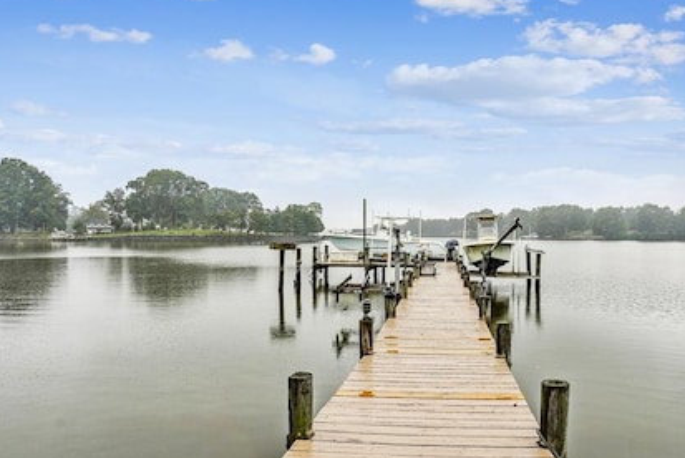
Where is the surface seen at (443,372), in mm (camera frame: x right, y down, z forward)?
(1872, 2646, 10307)

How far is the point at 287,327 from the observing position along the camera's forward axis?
2261 cm

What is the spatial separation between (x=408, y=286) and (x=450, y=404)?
51.3 feet

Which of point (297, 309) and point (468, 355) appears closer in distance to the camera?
point (468, 355)

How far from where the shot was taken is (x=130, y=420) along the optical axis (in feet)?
39.0

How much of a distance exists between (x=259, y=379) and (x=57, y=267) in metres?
43.8

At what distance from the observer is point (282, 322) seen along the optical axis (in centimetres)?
2374

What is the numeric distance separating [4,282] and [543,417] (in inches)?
1579

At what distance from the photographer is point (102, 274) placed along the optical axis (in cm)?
4597

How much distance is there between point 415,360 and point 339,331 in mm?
10703

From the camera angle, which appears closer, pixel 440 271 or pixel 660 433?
pixel 660 433

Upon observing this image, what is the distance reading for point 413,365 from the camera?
35.6 feet

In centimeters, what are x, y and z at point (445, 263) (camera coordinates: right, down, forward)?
(836, 280, 4539)

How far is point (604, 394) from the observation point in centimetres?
1249

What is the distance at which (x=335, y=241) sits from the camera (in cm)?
4966

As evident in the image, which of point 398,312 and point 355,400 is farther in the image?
point 398,312

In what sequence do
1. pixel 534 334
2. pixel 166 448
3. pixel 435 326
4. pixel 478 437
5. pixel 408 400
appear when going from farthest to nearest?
pixel 534 334
pixel 435 326
pixel 166 448
pixel 408 400
pixel 478 437

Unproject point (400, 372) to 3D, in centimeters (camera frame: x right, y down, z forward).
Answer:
(109, 265, 1040)

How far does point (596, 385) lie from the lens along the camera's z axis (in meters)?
13.2

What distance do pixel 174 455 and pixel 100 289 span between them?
28.3m

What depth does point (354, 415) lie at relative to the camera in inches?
314

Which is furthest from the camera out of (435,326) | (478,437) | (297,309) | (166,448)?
(297,309)

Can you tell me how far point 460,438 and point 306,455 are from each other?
6.24 ft
